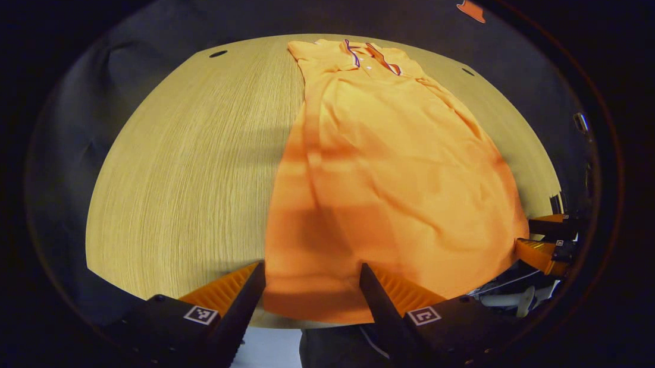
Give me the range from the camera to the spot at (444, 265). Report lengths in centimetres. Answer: Approx. 14.0 cm.
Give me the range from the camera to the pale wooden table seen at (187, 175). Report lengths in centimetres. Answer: Approx. 16.4 cm.
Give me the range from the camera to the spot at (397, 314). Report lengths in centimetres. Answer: Approx. 7.0 cm.
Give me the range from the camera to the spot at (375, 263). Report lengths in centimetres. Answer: Approx. 14.1 cm.
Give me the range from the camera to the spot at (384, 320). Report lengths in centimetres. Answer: Approx. 7.6 cm.
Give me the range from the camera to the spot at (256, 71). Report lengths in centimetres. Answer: Approx. 27.6 cm.
